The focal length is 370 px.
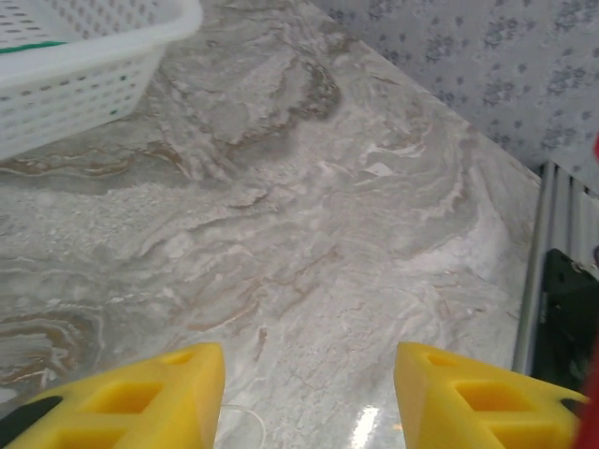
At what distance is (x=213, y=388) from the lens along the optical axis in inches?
3.41

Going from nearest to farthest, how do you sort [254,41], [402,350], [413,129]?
[402,350] → [254,41] → [413,129]

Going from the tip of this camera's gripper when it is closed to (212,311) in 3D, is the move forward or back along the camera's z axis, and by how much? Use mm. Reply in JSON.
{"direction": "forward", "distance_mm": 158}

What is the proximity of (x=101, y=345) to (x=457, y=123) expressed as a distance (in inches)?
20.29

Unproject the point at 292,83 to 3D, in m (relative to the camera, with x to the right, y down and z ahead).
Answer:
(-0.014, -0.165, 0.427)

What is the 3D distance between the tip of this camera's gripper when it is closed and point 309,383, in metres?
0.173

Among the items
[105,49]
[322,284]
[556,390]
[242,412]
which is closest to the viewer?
[556,390]

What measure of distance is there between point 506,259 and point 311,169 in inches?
9.55

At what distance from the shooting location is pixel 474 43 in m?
0.544

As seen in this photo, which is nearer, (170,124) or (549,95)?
(170,124)

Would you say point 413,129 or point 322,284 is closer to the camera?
point 322,284

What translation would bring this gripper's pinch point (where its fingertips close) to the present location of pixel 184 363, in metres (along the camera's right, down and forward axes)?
(-0.027, -0.005, -0.014)

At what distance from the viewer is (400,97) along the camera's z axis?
0.505m

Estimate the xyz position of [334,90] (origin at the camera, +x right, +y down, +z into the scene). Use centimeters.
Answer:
(3.8, -16.7, 45.3)

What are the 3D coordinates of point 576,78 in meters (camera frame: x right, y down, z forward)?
(0.381, -0.206, 0.508)

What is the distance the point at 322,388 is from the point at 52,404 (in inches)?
8.40

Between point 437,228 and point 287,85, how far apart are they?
232mm

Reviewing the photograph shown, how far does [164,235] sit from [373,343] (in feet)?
0.587

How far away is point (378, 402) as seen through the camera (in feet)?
0.859

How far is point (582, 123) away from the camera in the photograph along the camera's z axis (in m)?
0.535

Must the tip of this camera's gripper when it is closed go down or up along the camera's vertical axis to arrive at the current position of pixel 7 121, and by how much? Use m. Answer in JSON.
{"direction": "up", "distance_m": 0.095}

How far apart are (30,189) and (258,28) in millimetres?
337

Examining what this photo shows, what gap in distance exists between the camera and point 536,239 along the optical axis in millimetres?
451

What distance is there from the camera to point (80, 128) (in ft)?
0.890

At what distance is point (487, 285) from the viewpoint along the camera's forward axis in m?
0.371

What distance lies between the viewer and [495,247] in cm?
41.1

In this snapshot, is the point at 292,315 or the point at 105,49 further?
the point at 292,315
